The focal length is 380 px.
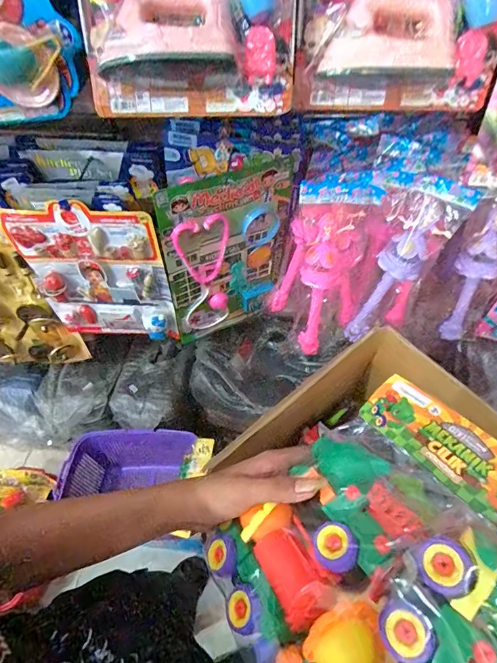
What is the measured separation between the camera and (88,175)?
80.8 centimetres

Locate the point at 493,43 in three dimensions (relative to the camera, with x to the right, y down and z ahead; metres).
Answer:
(0.272, -0.320, 0.418)

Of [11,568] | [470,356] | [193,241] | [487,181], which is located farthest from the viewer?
[470,356]

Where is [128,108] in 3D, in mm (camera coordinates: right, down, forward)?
(-144, -268, 453)

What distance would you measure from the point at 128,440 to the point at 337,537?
1029 millimetres

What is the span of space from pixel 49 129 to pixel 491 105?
0.811 metres

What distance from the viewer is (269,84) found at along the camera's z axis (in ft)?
1.401

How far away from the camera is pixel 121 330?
3.304 feet

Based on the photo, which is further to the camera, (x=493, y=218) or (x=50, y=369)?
(x=50, y=369)

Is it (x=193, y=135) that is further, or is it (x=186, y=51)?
(x=193, y=135)

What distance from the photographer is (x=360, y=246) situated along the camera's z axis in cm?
74.1

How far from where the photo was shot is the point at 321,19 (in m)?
0.422

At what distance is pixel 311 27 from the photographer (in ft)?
1.402

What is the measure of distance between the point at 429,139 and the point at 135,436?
3.602ft

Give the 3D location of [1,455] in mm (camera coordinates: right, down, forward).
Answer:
(-1158, 583, 1769)

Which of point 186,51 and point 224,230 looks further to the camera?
point 224,230

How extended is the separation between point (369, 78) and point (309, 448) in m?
0.426

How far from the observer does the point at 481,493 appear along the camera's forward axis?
300 millimetres

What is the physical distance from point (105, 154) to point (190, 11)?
46.0cm

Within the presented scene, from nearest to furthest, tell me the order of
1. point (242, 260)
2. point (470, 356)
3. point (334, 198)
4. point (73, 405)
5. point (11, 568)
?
point (11, 568) → point (334, 198) → point (242, 260) → point (470, 356) → point (73, 405)

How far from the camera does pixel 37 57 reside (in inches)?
18.37

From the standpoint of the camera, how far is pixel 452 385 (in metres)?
0.742

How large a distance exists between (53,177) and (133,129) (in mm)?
208
